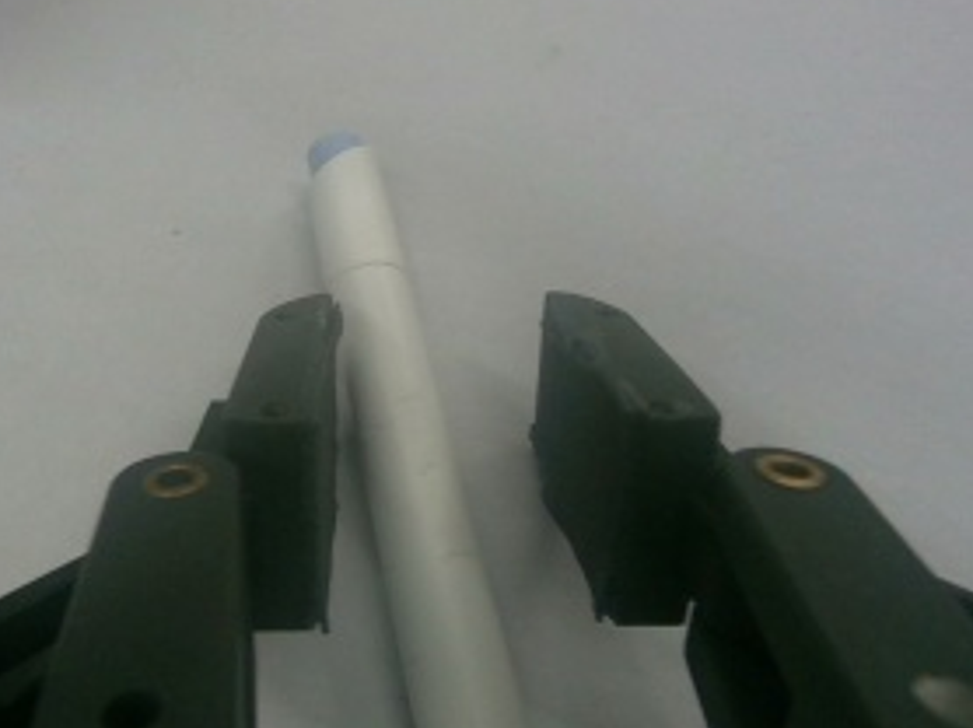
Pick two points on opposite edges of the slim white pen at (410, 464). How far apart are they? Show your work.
Actual size ≈ 1.2 cm
Edge pixels: (366, 476), (451, 454)
Size in the image = √((451 - 366)² + (476 - 454)²) = 88 px
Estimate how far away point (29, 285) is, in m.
0.12
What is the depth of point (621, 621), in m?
0.08
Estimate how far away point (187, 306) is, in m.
0.12
